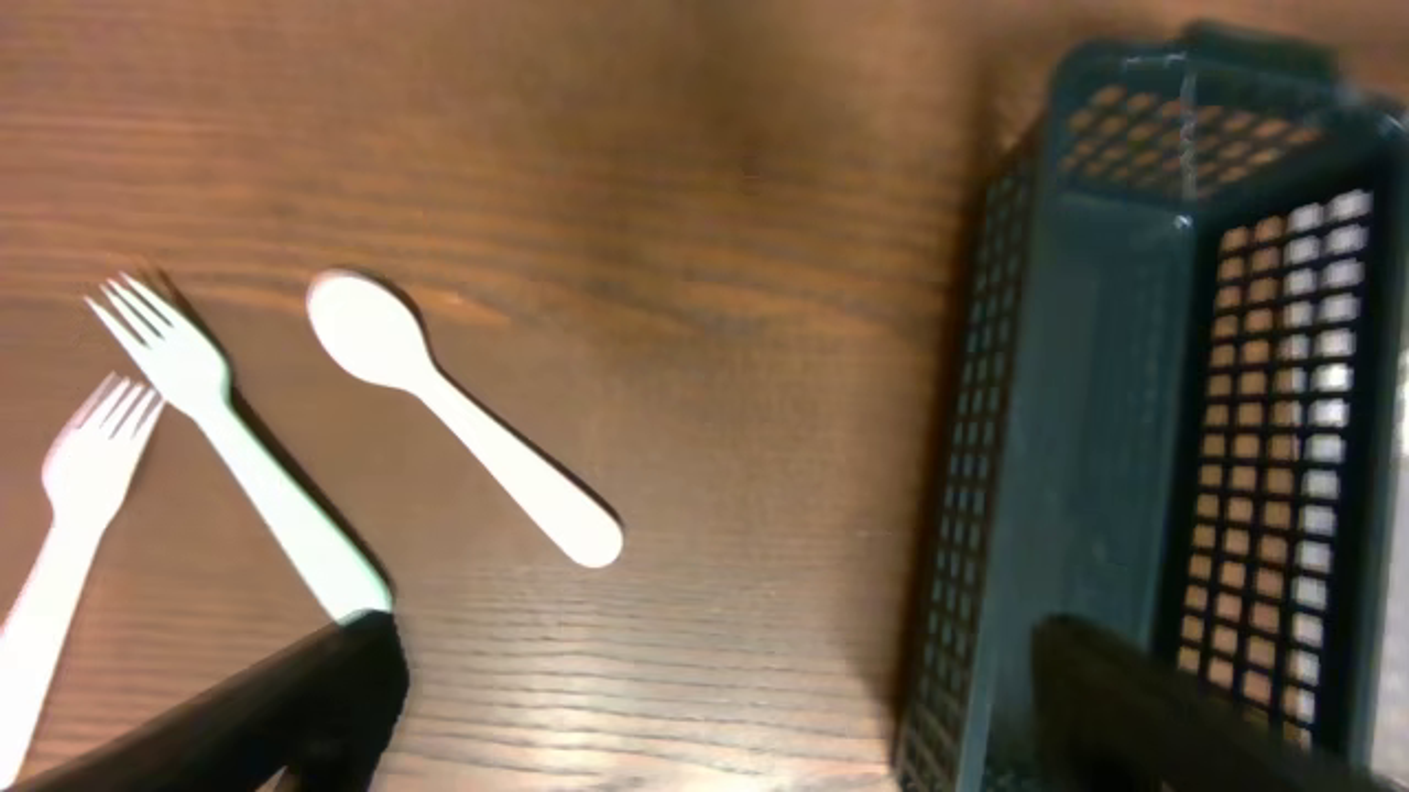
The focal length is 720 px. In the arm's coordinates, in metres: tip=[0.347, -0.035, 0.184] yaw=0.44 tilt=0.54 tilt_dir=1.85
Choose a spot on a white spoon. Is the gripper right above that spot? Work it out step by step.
White spoon: at (368, 333)
Going straight down, the gripper lands at: (662, 514)
Gap right in the picture ≈ -0.118 m
Gap up in the picture ≈ 0.071 m
Picture right, in the arm's axes = (cos(yaw), sin(yaw)) = (cos(0.44), sin(0.44)) = (0.905, 0.426)
Picture up, in the arm's axes = (-sin(yaw), cos(yaw)) = (-0.426, 0.905)
Move = gap right × picture right + gap up × picture up = -0.118 × (0.905, 0.426) + 0.071 × (-0.426, 0.905) = (-0.137, 0.014) m
Target = tip + move = (0.347, -0.035) + (-0.137, 0.014) = (0.210, -0.021) m
Distance to move = √((-0.137)² + 0.014²) = 0.138 m
Lined up (within 0.02 m)? 0.138 ≥ 0.02, so no
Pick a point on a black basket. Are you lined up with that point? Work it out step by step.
Black basket: at (1167, 476)
Going straight down, the gripper lands at: (662, 514)
Gap right in the picture ≈ 0.214 m
Gap up in the picture ≈ 0.016 m
Picture right, in the arm's axes = (cos(yaw), sin(yaw)) = (cos(0.44), sin(0.44)) = (0.905, 0.426)
Picture up, in the arm's axes = (-sin(yaw), cos(yaw)) = (-0.426, 0.905)
Move = gap right × picture right + gap up × picture up = 0.214 × (0.905, 0.426) + 0.016 × (-0.426, 0.905) = (0.187, 0.106) m
Target = tip + move = (0.347, -0.035) + (0.187, 0.106) = (0.534, 0.071) m
Distance to move = √(0.187² + 0.106²) = 0.215 m
Lined up (within 0.02 m)? 0.215 ≥ 0.02, so no
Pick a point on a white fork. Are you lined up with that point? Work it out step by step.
White fork: at (95, 452)
Going straight down, the gripper lands at: (662, 514)
Gap right in the picture ≈ -0.218 m
Gap up in the picture ≈ 0.023 m
Picture right, in the arm's axes = (cos(yaw), sin(yaw)) = (cos(0.44), sin(0.44)) = (0.905, 0.426)
Picture up, in the arm's axes = (-sin(yaw), cos(yaw)) = (-0.426, 0.905)
Move = gap right × picture right + gap up × picture up = -0.218 × (0.905, 0.426) + 0.023 × (-0.426, 0.905) = (-0.207, -0.072) m
Target = tip + move = (0.347, -0.035) + (-0.207, -0.072) = (0.140, -0.107) m
Distance to move = √((-0.207)² + (-0.072)²) = 0.219 m
Lined up (within 0.02 m)? 0.219 ≥ 0.02, so no
